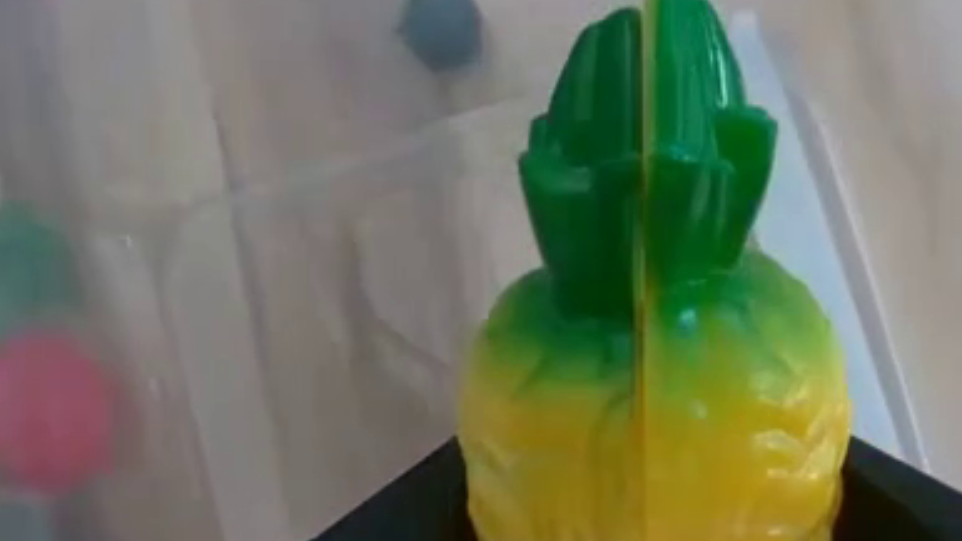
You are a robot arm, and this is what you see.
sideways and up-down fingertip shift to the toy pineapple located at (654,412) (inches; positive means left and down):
0.1, -0.9
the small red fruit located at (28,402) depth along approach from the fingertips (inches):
1.5
